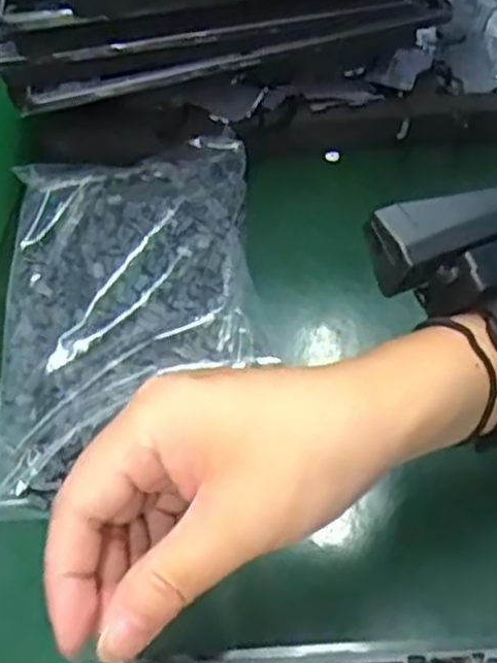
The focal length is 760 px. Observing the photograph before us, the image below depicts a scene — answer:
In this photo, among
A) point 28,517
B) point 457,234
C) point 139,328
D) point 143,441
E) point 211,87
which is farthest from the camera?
point 211,87

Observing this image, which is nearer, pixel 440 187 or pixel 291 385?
pixel 291 385

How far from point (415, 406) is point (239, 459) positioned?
59 mm

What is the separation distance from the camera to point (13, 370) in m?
0.418

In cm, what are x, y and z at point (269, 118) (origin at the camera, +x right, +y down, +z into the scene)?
(1.3, -13.7, 48.0)

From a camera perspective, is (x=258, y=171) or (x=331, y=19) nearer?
(x=331, y=19)

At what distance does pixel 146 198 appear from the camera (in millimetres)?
467

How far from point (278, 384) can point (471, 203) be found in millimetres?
105

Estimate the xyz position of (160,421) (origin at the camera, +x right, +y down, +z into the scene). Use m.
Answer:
(-0.027, 0.027, 0.248)

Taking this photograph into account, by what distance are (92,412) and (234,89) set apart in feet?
0.742

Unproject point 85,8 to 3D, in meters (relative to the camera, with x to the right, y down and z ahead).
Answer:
(-0.084, -0.165, 0.382)

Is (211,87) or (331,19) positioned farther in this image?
(211,87)

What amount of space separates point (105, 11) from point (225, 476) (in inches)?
10.29

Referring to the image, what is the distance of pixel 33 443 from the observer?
39.2cm

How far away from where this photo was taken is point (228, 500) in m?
0.245

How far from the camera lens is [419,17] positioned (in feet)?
1.385

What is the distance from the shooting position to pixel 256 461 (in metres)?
0.246

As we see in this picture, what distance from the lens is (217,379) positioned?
25.4cm

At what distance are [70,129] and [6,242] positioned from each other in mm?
90

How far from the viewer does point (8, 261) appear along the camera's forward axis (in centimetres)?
45.7

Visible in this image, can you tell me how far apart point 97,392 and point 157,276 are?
0.243ft

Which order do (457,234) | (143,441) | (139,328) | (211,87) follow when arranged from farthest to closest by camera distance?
(211,87) > (139,328) > (457,234) > (143,441)

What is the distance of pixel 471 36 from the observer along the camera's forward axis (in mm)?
486
